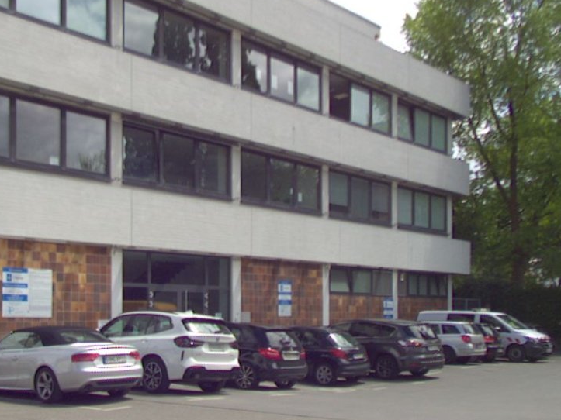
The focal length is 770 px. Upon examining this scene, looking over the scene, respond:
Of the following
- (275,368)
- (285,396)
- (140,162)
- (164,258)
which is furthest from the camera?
(140,162)

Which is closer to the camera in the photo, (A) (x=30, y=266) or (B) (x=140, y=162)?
(A) (x=30, y=266)

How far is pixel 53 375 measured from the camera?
42.6 feet

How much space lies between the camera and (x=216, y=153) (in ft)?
85.1

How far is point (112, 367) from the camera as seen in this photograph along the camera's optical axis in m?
13.2

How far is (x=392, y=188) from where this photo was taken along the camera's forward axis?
112 ft

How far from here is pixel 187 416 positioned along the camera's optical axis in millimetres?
11679

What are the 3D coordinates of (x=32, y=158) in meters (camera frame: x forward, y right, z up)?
(23.58, -7.71, 1.61)

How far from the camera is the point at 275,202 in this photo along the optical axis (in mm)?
30911

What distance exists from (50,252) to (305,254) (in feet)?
34.7

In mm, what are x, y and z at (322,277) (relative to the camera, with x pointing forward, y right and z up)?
(29348, 1523, -2435)

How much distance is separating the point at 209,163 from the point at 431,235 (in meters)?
12.8

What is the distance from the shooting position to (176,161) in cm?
2776

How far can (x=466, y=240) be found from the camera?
4181 centimetres

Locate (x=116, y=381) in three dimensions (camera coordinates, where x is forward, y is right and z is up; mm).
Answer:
(13092, -2837, -2903)

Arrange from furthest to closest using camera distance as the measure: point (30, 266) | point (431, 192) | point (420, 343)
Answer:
1. point (431, 192)
2. point (420, 343)
3. point (30, 266)

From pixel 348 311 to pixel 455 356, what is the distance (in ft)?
16.9

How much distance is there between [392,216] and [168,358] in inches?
804

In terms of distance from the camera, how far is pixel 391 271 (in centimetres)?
3357

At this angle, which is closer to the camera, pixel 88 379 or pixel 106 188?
pixel 88 379

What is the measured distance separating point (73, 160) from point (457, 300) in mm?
26644

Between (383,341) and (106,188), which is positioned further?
(383,341)

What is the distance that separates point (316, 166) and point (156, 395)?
52.6 feet
